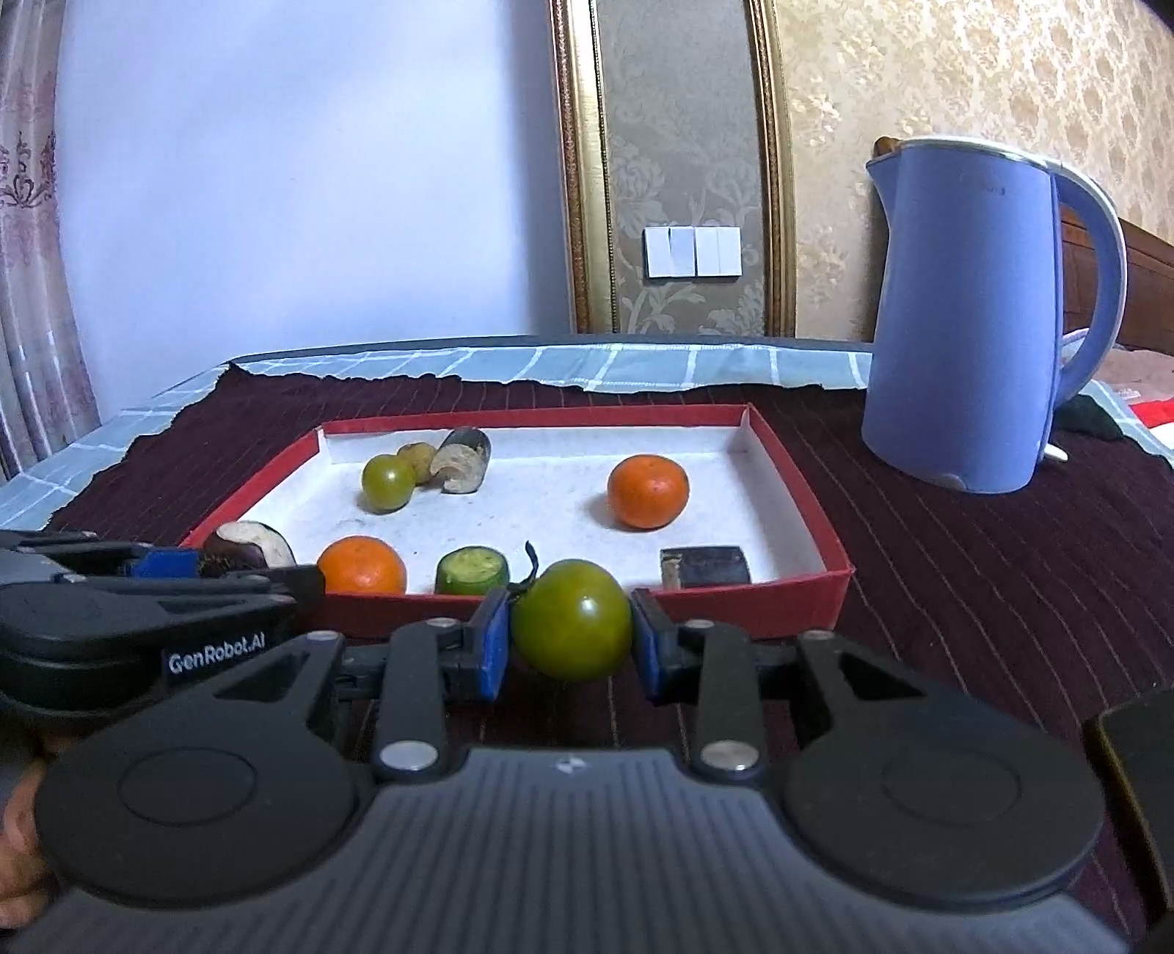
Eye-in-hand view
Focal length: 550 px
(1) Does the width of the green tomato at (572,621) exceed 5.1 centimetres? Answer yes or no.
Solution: no
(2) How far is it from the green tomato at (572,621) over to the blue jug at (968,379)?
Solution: About 30.2 centimetres, straight-line.
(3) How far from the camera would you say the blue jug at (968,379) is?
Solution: It's roughly 27.2 centimetres from the lens.
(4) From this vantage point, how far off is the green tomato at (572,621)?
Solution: I'd estimate 12.1 centimetres.
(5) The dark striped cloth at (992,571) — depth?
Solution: Maybe 21.5 centimetres.
